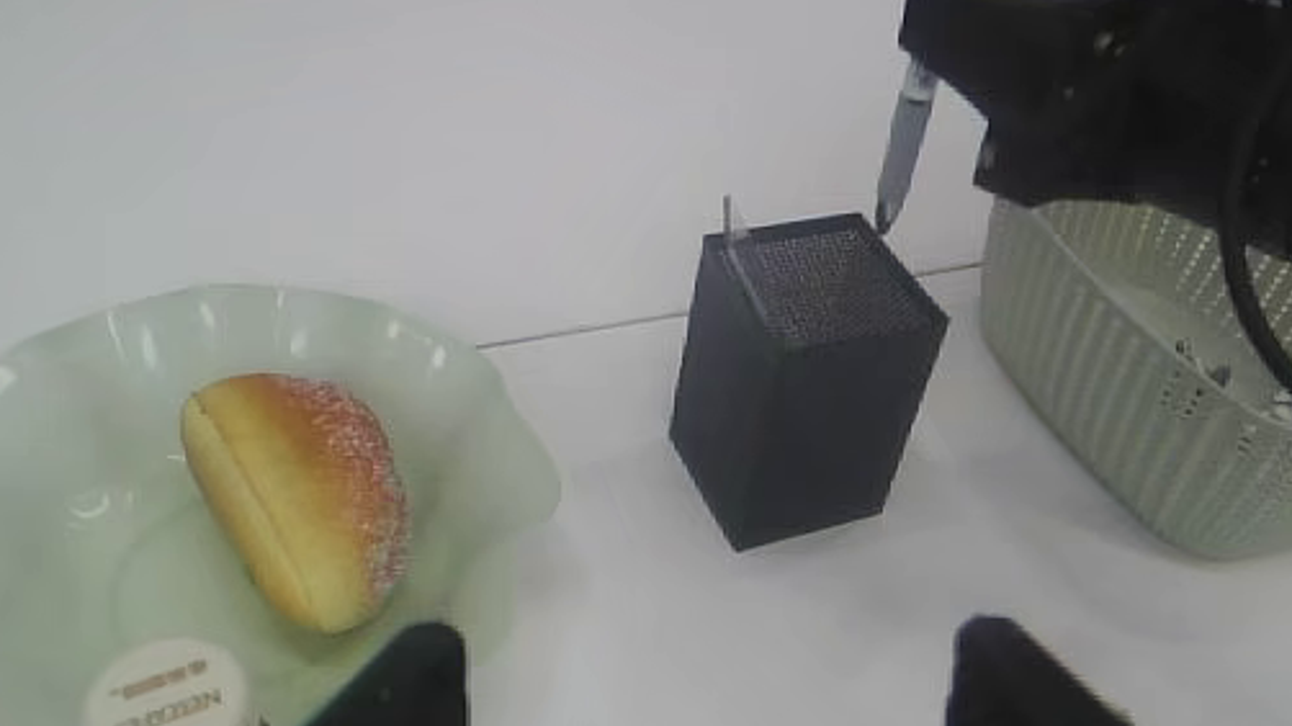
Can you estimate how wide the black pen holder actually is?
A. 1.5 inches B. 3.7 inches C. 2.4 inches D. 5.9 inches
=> B. 3.7 inches
